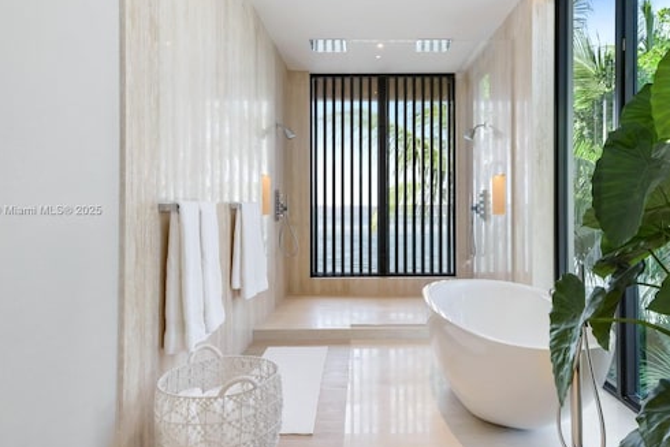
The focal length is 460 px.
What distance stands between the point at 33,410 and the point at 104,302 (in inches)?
16.5

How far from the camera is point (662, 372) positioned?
6.81 feet

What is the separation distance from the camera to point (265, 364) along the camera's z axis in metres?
2.09

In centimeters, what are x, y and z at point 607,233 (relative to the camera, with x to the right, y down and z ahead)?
(60, 2, 97)

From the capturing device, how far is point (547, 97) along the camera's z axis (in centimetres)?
315

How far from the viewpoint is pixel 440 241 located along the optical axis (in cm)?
429

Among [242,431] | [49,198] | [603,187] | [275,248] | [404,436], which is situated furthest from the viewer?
[275,248]

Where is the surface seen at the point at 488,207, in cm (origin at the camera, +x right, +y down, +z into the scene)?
(131, -14, 381)

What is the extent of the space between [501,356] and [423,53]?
3275 millimetres

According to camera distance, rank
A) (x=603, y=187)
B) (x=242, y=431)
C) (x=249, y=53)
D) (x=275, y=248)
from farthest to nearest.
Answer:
(x=275, y=248) > (x=249, y=53) > (x=242, y=431) > (x=603, y=187)

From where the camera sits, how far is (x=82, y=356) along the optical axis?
1.60m

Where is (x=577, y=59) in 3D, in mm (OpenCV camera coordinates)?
(1615, -1090, 2906)

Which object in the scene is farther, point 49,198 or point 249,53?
point 249,53

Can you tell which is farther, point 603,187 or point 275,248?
point 275,248

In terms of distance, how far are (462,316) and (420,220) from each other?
4.86 feet

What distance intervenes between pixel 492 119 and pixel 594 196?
296 centimetres

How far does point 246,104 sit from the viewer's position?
3539 mm

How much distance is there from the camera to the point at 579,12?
2897 millimetres

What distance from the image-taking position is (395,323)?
3.82 m

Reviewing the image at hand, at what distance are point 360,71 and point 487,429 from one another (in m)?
3.92

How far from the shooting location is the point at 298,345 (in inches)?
147

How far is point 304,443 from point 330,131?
3643mm
